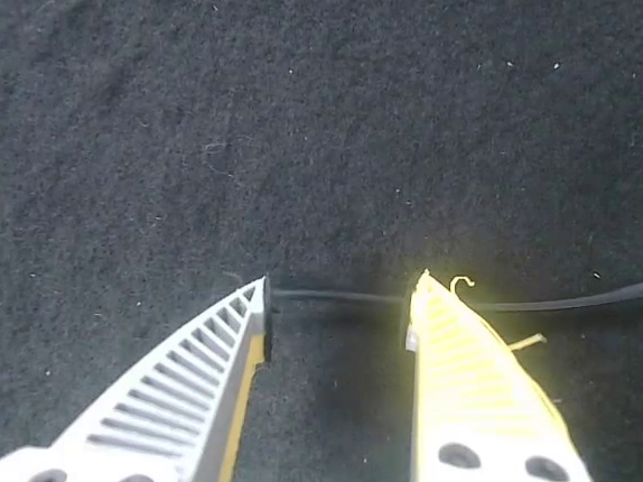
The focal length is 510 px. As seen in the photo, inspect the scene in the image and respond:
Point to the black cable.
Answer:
(580, 298)

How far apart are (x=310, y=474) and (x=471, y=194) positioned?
0.10 m

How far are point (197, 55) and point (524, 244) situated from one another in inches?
4.90

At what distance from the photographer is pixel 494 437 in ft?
0.27

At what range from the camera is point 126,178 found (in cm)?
16.7

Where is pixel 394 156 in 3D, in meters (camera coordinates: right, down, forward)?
(0.024, -0.028, 0.165)

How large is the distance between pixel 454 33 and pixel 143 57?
0.349 feet

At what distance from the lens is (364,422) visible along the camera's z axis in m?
0.15

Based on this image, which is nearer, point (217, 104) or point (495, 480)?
point (495, 480)

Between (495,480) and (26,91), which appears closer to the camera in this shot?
(495,480)

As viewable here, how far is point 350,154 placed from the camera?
0.543ft

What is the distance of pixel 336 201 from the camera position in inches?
6.42

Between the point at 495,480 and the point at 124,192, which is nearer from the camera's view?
the point at 495,480

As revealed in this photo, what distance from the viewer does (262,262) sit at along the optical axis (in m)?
0.16

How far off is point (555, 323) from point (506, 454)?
8.8 centimetres

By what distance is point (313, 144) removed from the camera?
0.17 meters

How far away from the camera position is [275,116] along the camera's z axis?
16.9 cm

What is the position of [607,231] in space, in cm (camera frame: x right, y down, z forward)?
(8.8, -0.3, 15.8)
